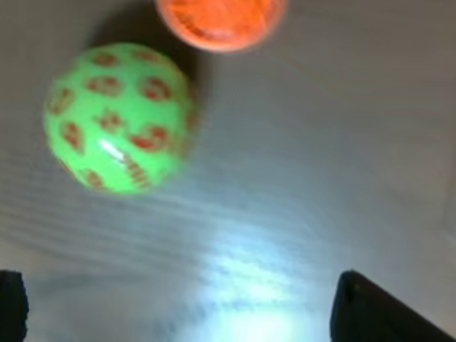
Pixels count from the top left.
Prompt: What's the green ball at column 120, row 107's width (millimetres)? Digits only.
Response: 61

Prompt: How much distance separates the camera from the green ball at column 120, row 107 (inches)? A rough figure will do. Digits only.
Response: 7

